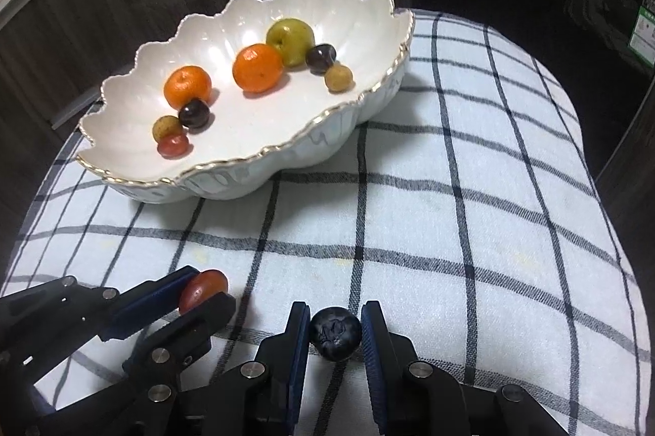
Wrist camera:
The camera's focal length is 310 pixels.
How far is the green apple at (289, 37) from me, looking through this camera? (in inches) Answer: 9.4 in
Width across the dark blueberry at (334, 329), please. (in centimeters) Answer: 2.1 cm
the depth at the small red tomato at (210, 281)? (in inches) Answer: 5.3 in
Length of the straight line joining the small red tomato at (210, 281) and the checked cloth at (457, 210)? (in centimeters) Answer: 13.8 cm
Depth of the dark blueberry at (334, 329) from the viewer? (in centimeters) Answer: 11.5 cm
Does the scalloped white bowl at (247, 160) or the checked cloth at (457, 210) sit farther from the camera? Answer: The checked cloth
